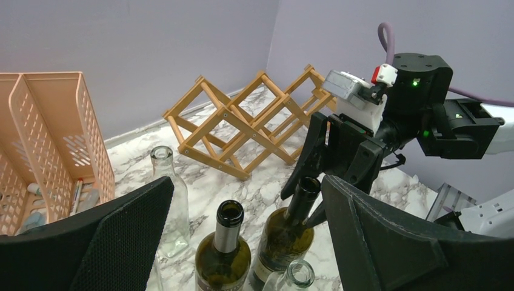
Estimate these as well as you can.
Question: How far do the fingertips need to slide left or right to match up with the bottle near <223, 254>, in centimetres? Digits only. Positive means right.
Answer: -3.5

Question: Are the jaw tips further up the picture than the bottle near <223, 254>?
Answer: yes

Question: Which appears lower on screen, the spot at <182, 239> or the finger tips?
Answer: the spot at <182, 239>

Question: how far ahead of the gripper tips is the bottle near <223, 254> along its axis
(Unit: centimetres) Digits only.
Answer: 2.4

